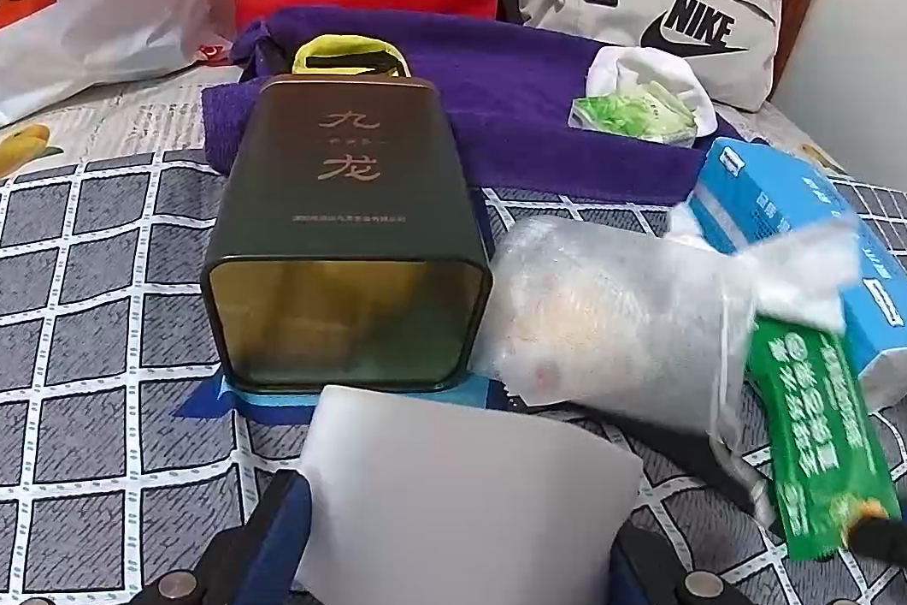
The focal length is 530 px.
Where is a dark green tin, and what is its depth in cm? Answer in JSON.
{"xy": [345, 231], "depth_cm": 13.7}
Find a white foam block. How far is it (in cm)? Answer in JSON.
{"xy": [466, 539], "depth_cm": 8.5}
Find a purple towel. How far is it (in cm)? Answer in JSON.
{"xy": [517, 94], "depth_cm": 34.9}
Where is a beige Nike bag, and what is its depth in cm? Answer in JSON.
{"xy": [653, 2], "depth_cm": 38.2}
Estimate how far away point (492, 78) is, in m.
0.36
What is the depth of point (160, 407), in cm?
15.9
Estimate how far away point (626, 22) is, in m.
0.39
